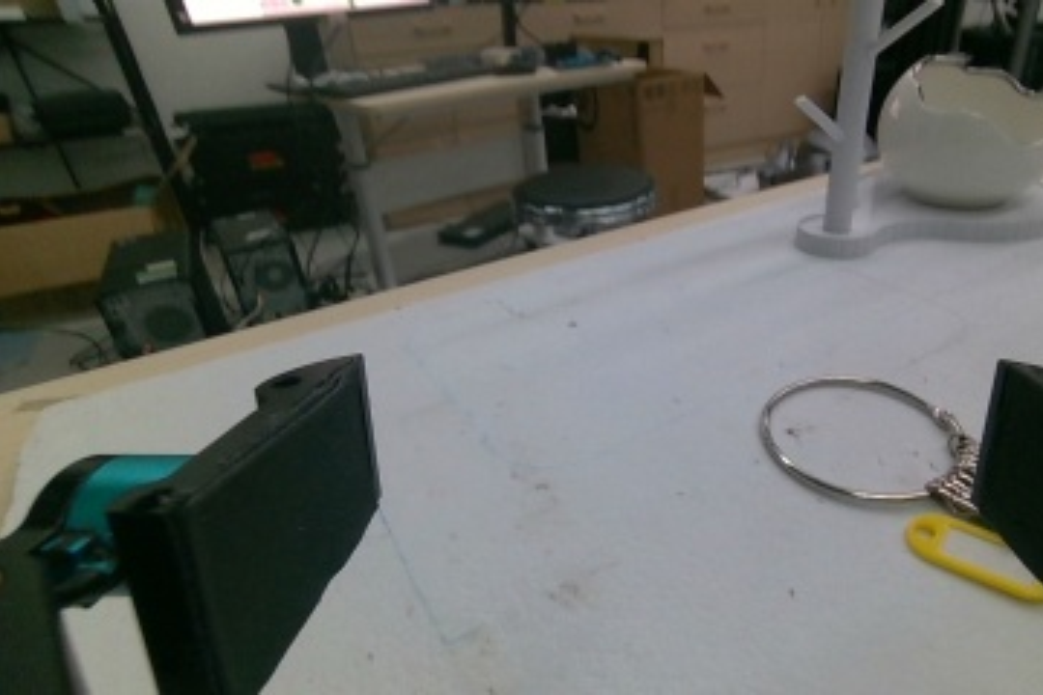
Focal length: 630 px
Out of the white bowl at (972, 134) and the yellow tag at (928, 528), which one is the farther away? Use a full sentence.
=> Of the white bowl at (972, 134) and the yellow tag at (928, 528), the camera is farther from the white bowl.
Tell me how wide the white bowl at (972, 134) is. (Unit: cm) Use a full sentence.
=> The white bowl at (972, 134) is roughly 12.3 cm across.
